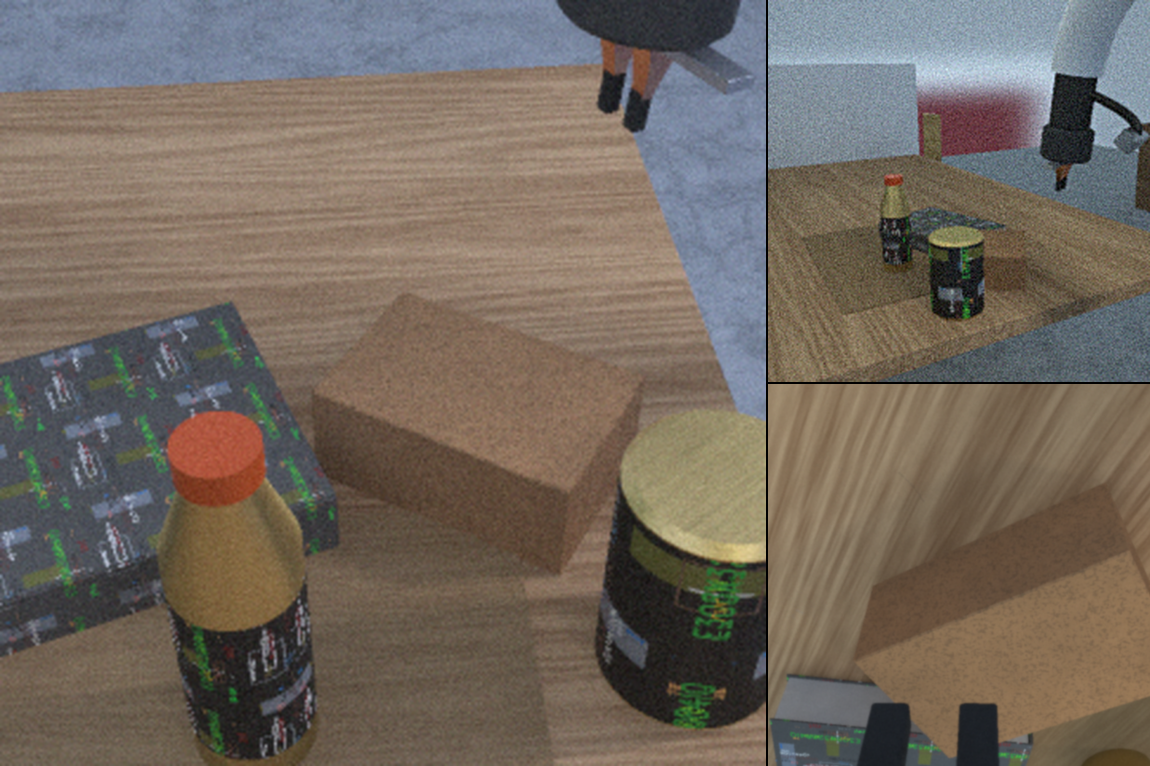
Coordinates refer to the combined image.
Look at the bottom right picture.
* **camera range to the box at [1022, 625]:** 22.2 centimetres
* **farther object (the surface at [847, 665] | the surface at [1019, 501]):** the surface at [847, 665]
* **foreground pick, the surface at [1052, 602] vs the surface at [830, 684]:** the surface at [1052, 602]
* **camera depth of the surface at [1104, 605]:** 21.4 centimetres
* **distance camera to the surface at [1029, 489]:** 24.4 centimetres
